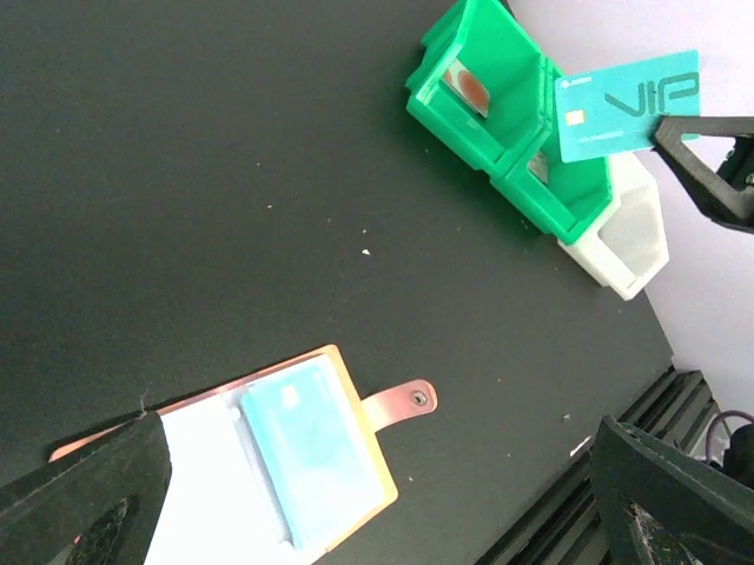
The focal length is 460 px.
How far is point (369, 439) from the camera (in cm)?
28.3
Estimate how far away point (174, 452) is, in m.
0.215
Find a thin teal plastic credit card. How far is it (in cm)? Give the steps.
Location: (610, 106)
Endpoints: (621, 65), (639, 149)
Span in the image = √((639 − 621)² + (149 − 65)²) = 86 px
Real span ≈ 5.3 cm
Distance = focal length × real span / span in the image = 460 × 5.3 / 86 = 28.3 cm
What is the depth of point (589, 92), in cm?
29.3
